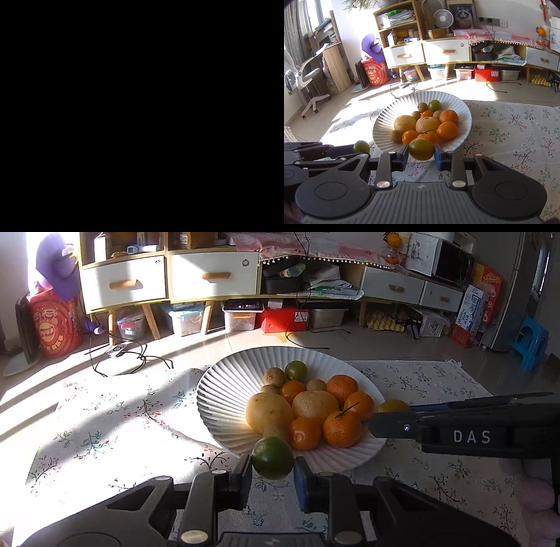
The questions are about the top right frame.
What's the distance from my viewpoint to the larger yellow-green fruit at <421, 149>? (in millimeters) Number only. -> 130
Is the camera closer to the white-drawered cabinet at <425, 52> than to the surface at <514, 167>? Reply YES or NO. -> NO
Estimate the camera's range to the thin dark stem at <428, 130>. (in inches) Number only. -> 8.9
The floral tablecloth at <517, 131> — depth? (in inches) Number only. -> 8.9
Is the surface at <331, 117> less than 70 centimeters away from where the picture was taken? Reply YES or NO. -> NO
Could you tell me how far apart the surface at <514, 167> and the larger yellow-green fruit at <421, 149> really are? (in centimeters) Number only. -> 17.9
